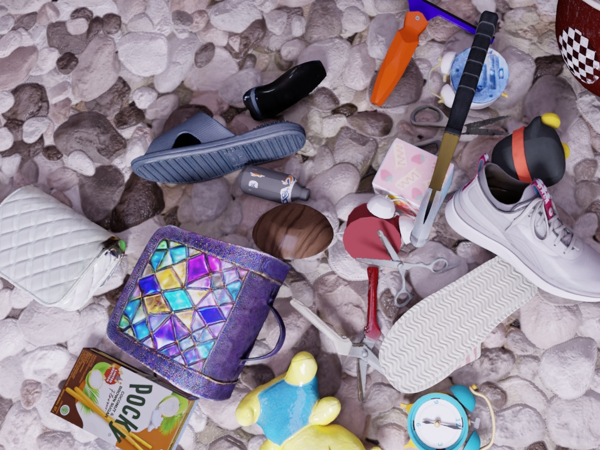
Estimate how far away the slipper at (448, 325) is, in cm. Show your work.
Opposite edges: (390, 384), (511, 265)
Real size across the line of sight ≈ 24.2 cm
Apparent size = √((511 - 390)² + (384 - 265)²) = 170 px
Focal length ≈ 580 px
Depth = focal length · real size / apparent size = 580 · 24.2 / 170 = 82.6 cm
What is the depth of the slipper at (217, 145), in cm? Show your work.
Opposite edges: (131, 169), (298, 124)
Real size across the line of sight ≈ 26.8 cm
Apparent size = √((298 - 131)² + (169 - 124)²) = 173 px
Depth = focal length · real size / apparent size = 580 · 26.8 / 173 = 89.8 cm
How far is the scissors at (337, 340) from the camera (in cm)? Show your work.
Opposite edges: (374, 266), (361, 402)
Real size across the line of sight ≈ 19.7 cm
Apparent size = √((374 - 361)² + (402 - 266)²) = 137 px
Depth = focal length · real size / apparent size = 580 · 19.7 / 137 = 83.4 cm
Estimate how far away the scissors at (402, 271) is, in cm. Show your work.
Opposite edges: (356, 258), (456, 265)
Real size across the line of sight ≈ 14.4 cm
Apparent size = √((456 - 356)² + (265 - 258)²) = 100 px
Depth = focal length · real size / apparent size = 580 · 14.4 / 100 = 83.5 cm
